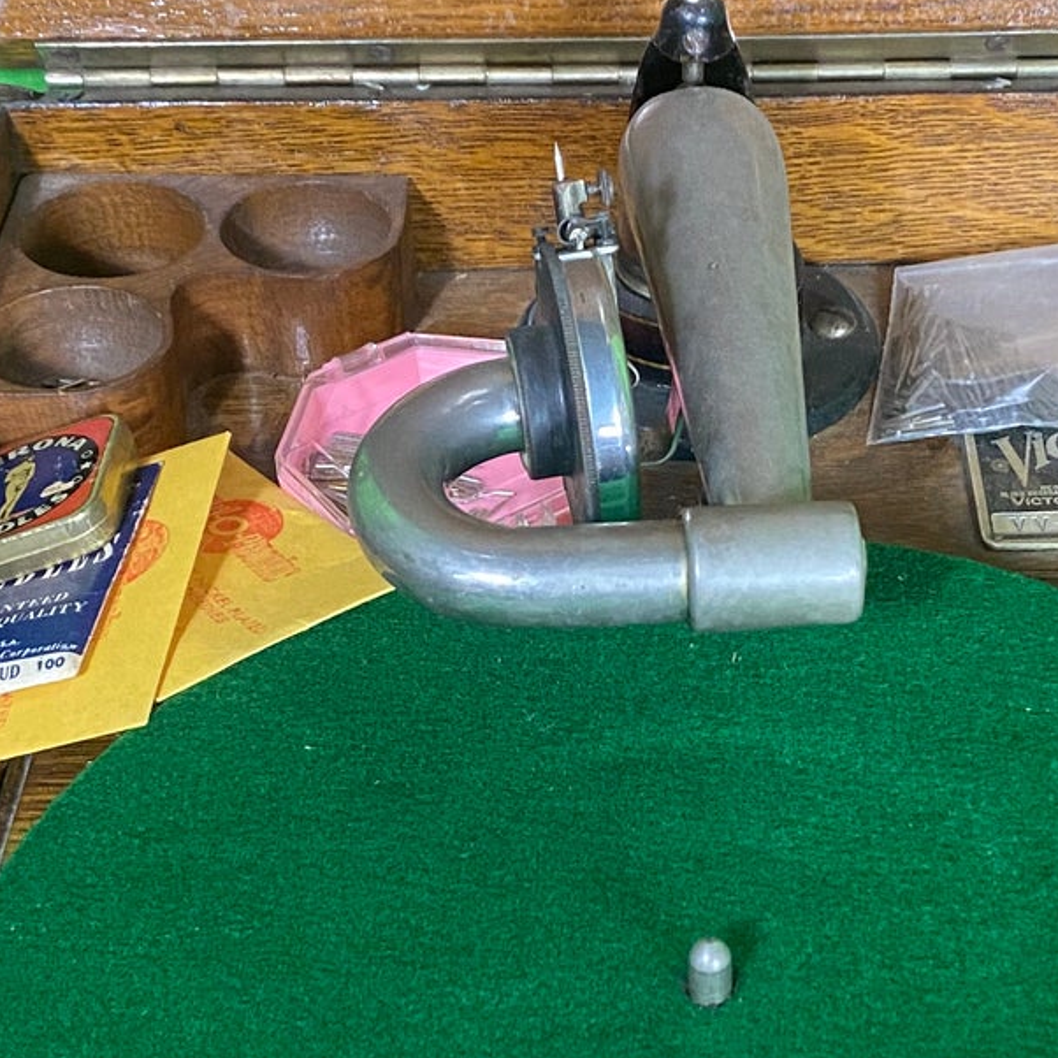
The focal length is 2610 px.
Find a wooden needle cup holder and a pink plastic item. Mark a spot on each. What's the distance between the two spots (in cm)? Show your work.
Wooden needle cup holder: at (178, 304), depth ≈ 58.9 cm
Pink plastic item: at (378, 392), depth ≈ 59.4 cm
Offset in the image plane ≈ 4.8 cm
Depth offset = 59.4 − 58.9 = 0.5 cm
Total distance = √(offset in the image plane² + depth offset²) = √(4.8² + 0.5²) = 4.8 cm
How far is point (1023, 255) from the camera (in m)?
0.64
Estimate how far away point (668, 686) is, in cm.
51.9
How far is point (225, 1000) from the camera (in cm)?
45.7
